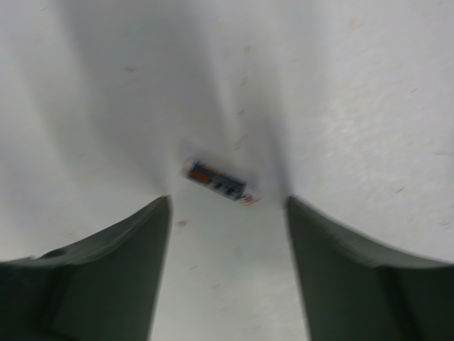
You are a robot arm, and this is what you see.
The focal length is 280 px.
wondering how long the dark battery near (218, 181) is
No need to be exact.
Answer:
~5 centimeters
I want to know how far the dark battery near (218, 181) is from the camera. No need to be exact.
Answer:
~15 centimeters
